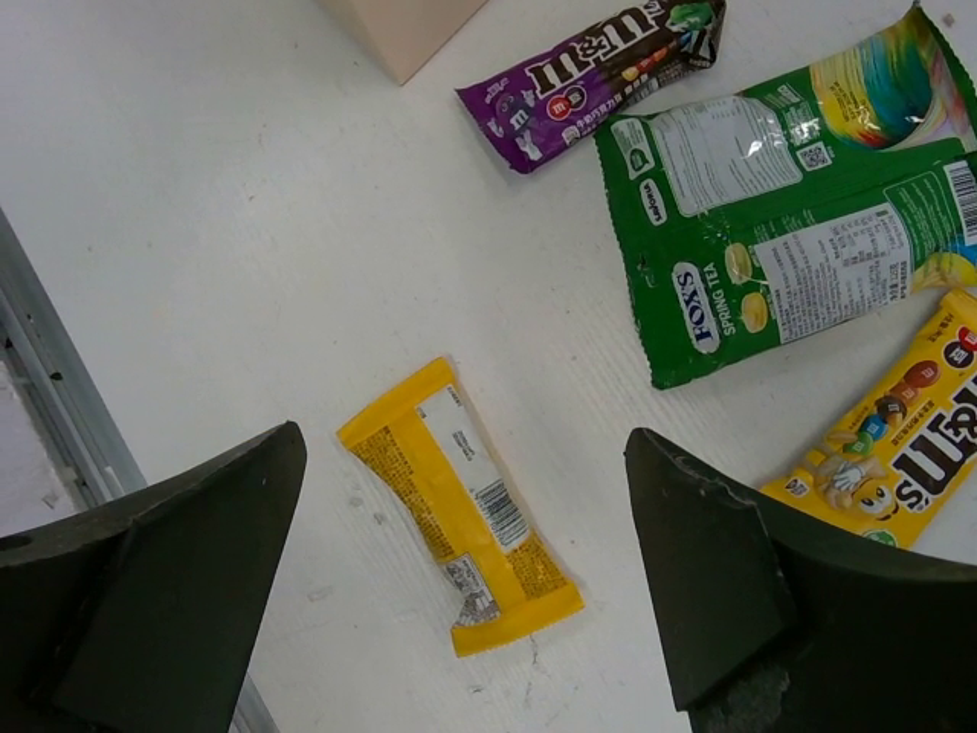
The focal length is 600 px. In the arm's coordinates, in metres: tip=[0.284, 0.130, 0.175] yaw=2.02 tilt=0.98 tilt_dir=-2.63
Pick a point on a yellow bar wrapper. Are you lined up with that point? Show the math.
Yellow bar wrapper: pixel (458, 527)
Going straight down, the gripper lands at: (509, 435)
Offset right in the image ≈ -0.022 m
Offset up in the image ≈ -0.043 m
Image right, in the arm's axes = (cos(yaw), sin(yaw)) = (cos(2.02), sin(2.02)) = (-0.434, 0.901)
Image up, in the arm's axes = (-sin(yaw), cos(yaw)) = (-0.901, -0.434)
Move = offset right × image right + offset up × image up = -0.022 × (-0.434, 0.901) + (-0.043) × (-0.901, -0.434) = (0.048, -0.001) m
Goal = tip + move = (0.284, 0.130) + (0.048, -0.001) = (0.332, 0.129) m
Length of the move = √(0.048² + (-0.001)²) = 0.048 m
Lined up (within 0.02 m)? 0.048 ≥ 0.02, so no
